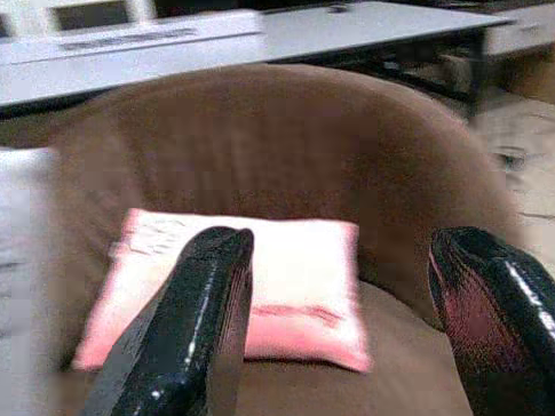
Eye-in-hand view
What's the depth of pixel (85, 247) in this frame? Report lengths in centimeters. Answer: 76.7 centimeters.
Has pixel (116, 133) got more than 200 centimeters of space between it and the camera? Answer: No.
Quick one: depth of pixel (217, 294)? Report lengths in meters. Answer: 0.074 meters.
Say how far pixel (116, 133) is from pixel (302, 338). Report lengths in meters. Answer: 0.493 meters.
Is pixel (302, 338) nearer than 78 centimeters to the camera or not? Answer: Yes.
